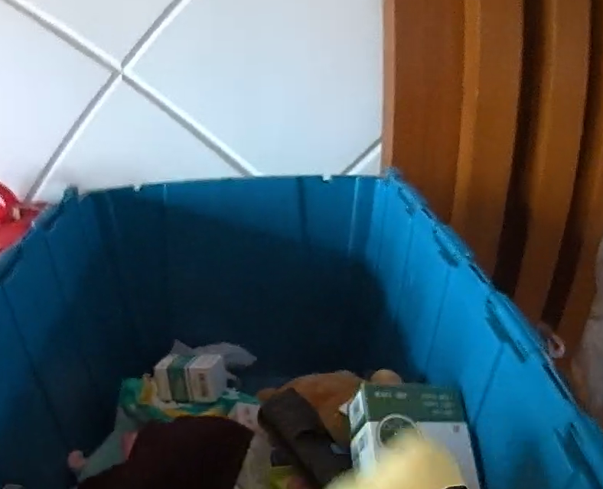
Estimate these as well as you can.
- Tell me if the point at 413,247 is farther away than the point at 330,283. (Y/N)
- N
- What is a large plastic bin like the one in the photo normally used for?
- It is normally used for storing or carrying things.
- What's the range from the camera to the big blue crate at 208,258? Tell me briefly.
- Maybe 57.6 centimetres.
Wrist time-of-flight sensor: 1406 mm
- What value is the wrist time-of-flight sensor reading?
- The wrist time-of-flight sensor is reading 1406 mm.
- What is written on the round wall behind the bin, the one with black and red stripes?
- The wall is white with diagonal lines, and has no writing.
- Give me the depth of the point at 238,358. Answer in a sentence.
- It's roughly 60.8 centimetres from the lens.
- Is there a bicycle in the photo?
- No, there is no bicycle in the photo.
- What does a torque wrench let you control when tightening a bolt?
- It lets you control how much turning force is applied to the bolt.
